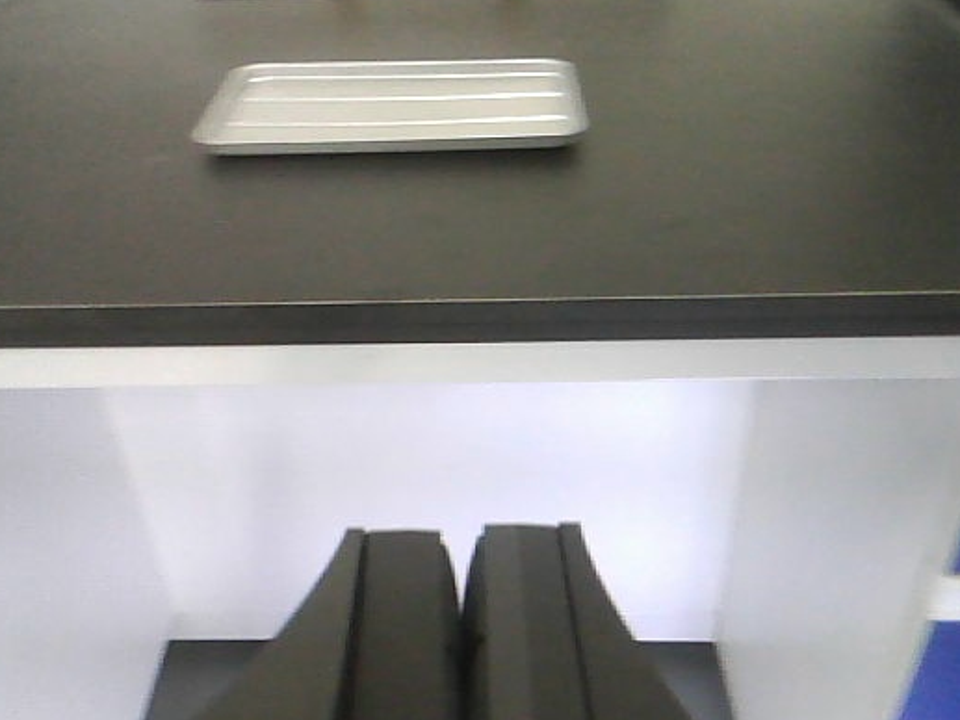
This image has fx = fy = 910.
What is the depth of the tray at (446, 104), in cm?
59.0
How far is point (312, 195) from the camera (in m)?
0.504
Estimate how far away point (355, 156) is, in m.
0.544
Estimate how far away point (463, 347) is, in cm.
42.9
